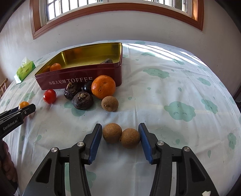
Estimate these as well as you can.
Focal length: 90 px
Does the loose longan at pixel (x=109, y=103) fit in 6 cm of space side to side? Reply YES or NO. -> YES
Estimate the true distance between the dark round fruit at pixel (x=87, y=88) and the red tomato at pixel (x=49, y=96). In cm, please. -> around 8.4 cm
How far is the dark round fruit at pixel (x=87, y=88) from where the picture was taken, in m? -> around 0.160 m
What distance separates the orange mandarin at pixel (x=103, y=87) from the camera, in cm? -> around 14.3 cm
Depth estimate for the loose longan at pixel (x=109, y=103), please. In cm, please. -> around 13.1 cm
